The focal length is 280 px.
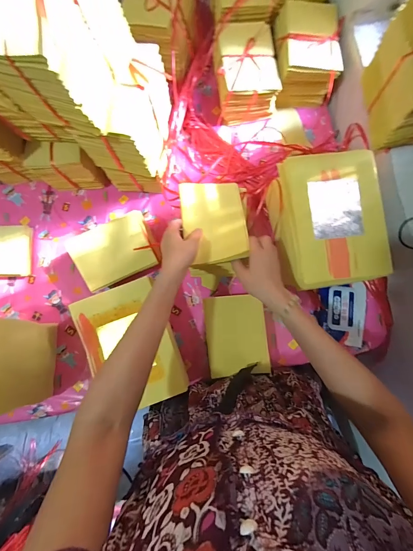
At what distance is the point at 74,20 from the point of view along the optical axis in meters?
0.316

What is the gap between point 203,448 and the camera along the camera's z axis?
0.280 metres

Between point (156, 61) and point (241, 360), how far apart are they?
1.842 ft

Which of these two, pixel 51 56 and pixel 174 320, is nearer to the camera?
pixel 51 56

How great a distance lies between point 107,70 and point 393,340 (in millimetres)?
744

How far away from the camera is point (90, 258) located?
57.8 centimetres

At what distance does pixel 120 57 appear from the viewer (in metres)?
0.416

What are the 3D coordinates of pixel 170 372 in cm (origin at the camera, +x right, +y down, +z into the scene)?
(-6.6, 18.1, 51.7)

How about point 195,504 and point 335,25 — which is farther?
point 335,25

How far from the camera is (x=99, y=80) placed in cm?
37.9

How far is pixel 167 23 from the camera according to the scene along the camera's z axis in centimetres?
58.8

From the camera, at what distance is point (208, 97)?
725 millimetres

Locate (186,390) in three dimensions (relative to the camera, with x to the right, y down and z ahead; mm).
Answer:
(-37, 210, 508)

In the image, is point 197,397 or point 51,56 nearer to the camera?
point 51,56

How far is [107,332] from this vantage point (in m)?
0.533

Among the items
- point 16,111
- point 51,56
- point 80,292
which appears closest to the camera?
point 51,56

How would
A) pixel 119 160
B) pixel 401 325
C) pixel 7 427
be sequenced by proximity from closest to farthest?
pixel 119 160
pixel 401 325
pixel 7 427

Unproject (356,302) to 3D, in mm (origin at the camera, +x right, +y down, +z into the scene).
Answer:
(335, 60, 620)

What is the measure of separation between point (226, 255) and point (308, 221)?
0.160 m

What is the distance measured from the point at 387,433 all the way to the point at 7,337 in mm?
605

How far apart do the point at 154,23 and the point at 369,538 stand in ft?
2.746

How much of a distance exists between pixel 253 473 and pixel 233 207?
42.3cm

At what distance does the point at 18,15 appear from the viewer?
0.303 meters
